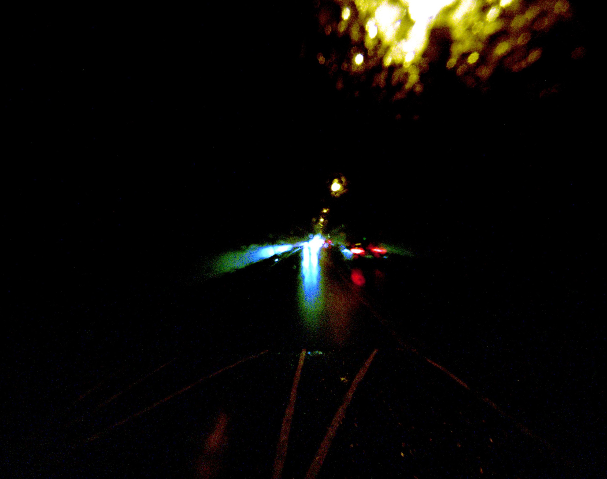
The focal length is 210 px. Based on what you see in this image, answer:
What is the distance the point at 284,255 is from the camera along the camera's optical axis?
21.6 meters

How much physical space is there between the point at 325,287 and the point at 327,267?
5.24 m

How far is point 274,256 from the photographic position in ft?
65.2

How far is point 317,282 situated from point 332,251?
1833cm

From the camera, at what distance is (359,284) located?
759 cm

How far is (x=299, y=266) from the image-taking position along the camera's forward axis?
13328mm

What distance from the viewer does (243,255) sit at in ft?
40.2

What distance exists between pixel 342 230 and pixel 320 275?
40.6 metres

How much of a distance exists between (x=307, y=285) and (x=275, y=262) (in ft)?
23.7

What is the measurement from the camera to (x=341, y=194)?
1517cm

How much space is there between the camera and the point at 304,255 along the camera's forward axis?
2176cm

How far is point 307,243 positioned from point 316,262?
2611 centimetres

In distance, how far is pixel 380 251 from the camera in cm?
875

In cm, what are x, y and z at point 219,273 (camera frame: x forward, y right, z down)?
(849, -340, 126)

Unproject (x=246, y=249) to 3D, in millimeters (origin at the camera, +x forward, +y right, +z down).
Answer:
(12682, -3493, 434)

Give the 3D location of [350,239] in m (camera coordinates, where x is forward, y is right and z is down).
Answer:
(37.44, 8.13, -0.39)

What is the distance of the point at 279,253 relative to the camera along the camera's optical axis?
77.1ft
